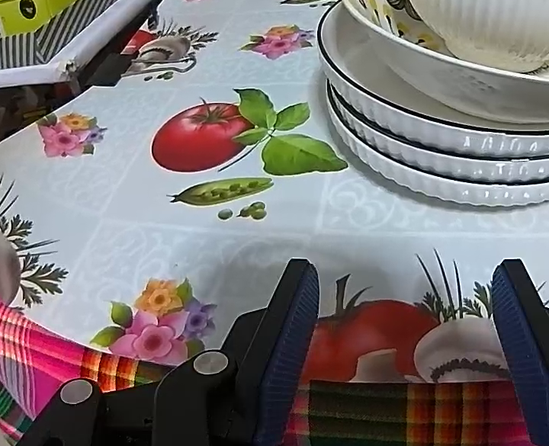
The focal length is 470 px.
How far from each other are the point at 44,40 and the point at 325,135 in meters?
0.329

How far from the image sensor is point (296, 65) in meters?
0.328

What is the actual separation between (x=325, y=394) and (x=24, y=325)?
14.8 centimetres

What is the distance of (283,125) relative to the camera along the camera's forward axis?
0.283 m

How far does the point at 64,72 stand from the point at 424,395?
1.393 feet

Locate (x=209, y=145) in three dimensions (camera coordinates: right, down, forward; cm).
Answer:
(-4.1, -4.6, 28.4)

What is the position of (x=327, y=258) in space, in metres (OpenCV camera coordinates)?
(0.024, 0.016, 0.213)

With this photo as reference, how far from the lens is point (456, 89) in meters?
0.170

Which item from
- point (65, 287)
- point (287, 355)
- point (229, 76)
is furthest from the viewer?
point (229, 76)

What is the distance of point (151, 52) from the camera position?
15.17 inches

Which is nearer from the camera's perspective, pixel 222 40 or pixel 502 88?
pixel 502 88

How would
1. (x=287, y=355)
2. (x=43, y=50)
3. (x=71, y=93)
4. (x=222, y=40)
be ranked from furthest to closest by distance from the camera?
(x=71, y=93) > (x=43, y=50) > (x=222, y=40) > (x=287, y=355)

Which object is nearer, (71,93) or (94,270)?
(94,270)

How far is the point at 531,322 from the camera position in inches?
3.32

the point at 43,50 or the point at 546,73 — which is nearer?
the point at 546,73

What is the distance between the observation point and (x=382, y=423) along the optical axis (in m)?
0.163

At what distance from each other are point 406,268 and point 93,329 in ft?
0.485

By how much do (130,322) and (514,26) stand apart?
0.703ft

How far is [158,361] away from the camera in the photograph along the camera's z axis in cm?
19.3

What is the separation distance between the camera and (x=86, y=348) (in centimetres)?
20.2

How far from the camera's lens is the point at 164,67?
363mm

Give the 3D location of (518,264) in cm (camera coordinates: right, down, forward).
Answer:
(5.8, 1.2, 10.3)

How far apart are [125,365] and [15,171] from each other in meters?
0.151
